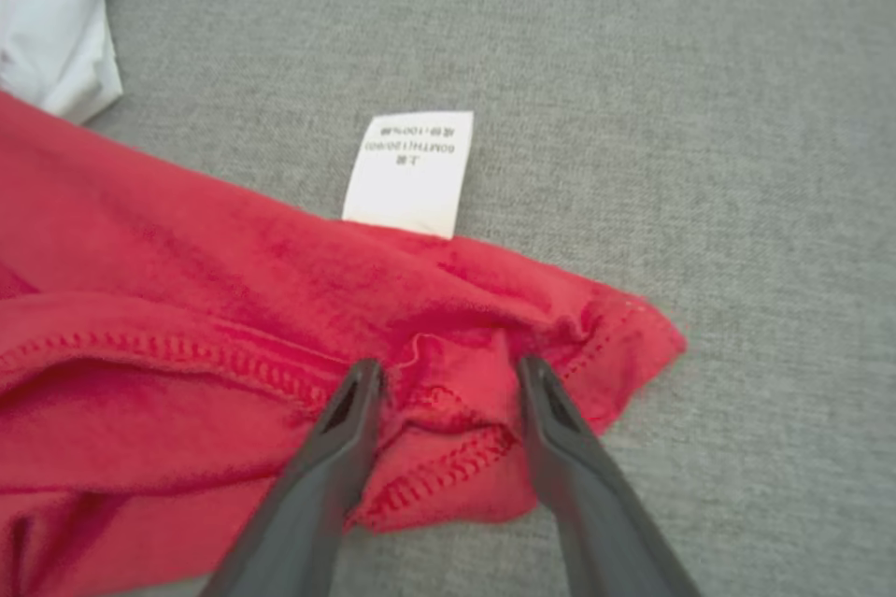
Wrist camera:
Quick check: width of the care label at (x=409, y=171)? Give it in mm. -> About 27 millimetres across.
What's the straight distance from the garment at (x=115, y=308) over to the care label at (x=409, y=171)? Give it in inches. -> It comes to 2.8 inches.
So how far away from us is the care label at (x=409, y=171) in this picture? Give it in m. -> About 0.109 metres from the camera.
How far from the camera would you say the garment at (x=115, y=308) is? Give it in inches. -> That's 3.9 inches.
